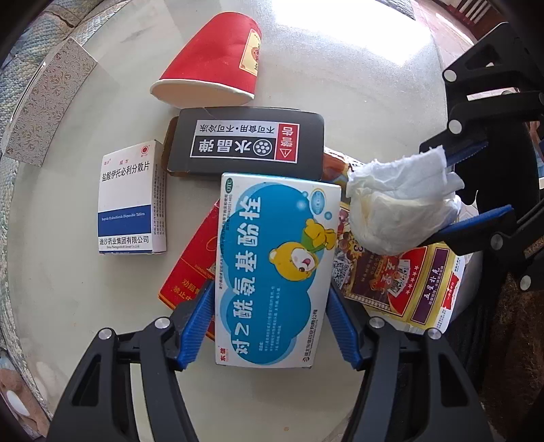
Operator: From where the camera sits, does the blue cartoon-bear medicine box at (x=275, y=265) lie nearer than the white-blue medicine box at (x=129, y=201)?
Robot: Yep
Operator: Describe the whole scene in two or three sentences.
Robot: Several small boxes and packets, many printed with Chinese characters, lie on a pale table. A black gripper at the bottom reaches around a blue and white box with a cartoon bear on it. Another black robotic gripper on the right holds a crumpled white item, and a red paper cup lies on its side near the top.
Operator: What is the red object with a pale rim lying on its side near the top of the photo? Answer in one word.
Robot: Cup
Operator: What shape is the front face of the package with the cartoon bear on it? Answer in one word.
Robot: Rectangular
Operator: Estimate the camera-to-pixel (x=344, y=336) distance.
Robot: 7.9 centimetres
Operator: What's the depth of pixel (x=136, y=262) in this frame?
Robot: 14.7 centimetres
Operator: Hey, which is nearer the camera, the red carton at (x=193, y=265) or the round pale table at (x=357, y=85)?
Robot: The red carton
